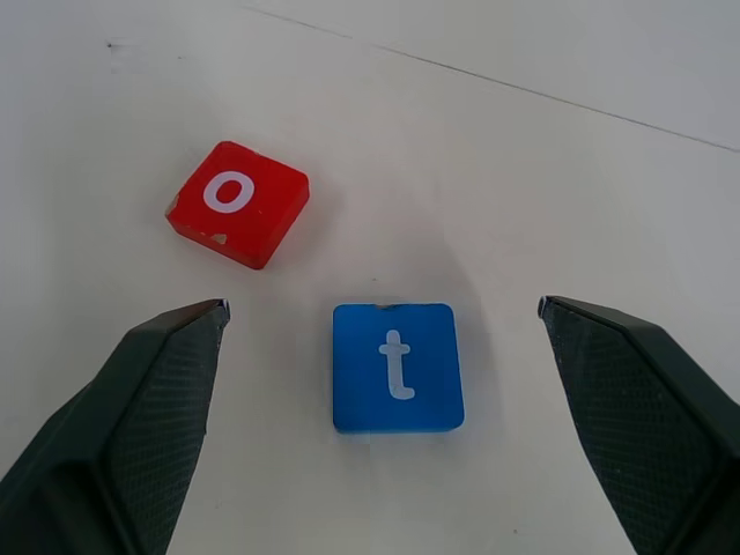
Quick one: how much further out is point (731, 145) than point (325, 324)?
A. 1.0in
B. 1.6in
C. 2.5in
B
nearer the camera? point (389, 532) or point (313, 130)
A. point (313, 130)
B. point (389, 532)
B
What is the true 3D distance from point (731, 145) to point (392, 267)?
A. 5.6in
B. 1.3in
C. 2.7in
A
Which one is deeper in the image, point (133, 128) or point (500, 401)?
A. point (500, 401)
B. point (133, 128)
B
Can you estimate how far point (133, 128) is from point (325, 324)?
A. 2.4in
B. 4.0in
B
